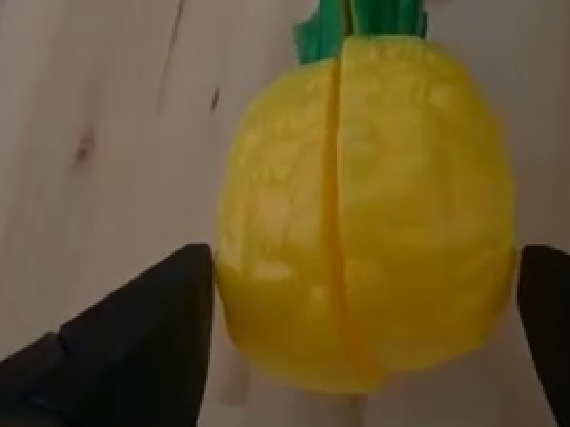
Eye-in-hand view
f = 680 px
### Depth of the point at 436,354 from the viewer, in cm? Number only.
10.1

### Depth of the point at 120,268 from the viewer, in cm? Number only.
13.5

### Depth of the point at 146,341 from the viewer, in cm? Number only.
7.5

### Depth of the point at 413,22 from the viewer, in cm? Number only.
12.0

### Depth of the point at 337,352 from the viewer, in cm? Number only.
9.7

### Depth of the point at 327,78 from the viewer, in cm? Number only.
10.0

